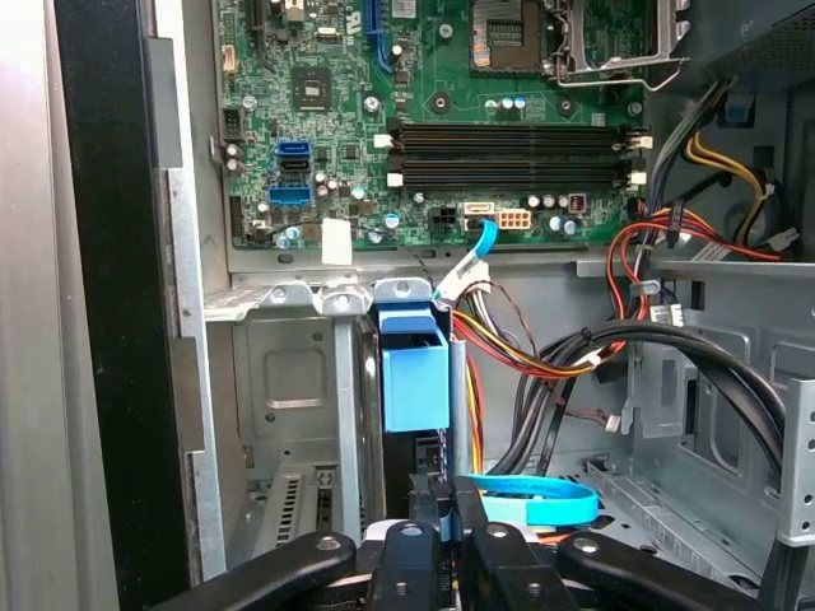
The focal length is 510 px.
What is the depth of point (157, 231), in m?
0.13
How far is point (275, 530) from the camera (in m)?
0.24
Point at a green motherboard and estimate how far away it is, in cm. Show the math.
Pixel: (338, 88)
Opposite edges: (223, 124), (638, 124)
Size in pixels = 638 - 223 = 415 px
True size ≈ 24.5 cm
Depth = focal length × true size / size in pixels = 510 × 24.5 / 415 = 30.1 cm
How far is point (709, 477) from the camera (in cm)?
26.8
